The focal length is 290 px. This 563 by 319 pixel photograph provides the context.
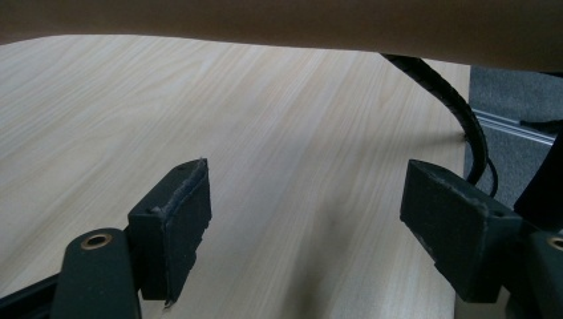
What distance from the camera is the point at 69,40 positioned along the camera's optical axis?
291 mm

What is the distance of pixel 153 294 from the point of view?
7.1 centimetres

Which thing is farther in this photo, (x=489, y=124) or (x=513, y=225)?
(x=489, y=124)

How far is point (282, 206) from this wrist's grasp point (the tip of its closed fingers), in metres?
0.069

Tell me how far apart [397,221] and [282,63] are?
17.6 cm

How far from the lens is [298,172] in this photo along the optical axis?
0.195m

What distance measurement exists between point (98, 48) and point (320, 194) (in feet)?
0.865

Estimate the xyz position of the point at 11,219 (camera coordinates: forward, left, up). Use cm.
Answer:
(16.9, 16.0, -3.6)

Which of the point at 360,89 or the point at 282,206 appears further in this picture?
the point at 360,89

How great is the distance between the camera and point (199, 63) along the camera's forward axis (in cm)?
27.0

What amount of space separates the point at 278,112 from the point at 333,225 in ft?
0.336

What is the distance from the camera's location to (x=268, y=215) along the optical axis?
0.572ft

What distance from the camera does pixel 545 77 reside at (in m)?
1.365

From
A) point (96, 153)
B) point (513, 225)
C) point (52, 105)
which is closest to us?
point (513, 225)

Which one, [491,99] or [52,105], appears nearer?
[52,105]

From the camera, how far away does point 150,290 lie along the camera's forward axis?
0.070m

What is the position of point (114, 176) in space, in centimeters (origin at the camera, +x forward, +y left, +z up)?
(18.9, 11.0, -1.1)

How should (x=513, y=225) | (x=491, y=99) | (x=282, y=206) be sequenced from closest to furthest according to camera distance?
1. (x=513, y=225)
2. (x=282, y=206)
3. (x=491, y=99)

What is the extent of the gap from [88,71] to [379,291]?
0.959 ft

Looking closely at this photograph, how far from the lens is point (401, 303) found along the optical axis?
145 mm

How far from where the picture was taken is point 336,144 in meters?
0.211

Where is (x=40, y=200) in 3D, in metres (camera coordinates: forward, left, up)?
(0.177, 0.150, -0.025)

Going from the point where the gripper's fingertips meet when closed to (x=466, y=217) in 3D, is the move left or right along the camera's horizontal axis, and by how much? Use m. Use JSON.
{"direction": "right", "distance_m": 0.037}

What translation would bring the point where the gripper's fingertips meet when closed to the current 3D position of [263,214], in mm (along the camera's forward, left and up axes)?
(61, 21, -26)

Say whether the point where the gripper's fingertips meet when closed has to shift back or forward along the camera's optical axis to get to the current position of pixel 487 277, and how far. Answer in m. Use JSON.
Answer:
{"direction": "back", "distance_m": 0.043}

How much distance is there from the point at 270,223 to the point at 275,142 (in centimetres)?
6.4

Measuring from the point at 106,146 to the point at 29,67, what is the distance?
0.464ft
